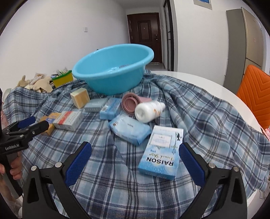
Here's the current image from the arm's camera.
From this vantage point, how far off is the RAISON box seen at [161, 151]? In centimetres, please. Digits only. 14.6
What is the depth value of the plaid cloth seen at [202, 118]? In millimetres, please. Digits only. 207
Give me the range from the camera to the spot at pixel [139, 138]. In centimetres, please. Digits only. 17.8
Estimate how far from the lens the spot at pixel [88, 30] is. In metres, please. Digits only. 1.058
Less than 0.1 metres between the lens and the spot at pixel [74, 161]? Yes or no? yes
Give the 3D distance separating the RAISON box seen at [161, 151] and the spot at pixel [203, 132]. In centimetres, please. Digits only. 11.6
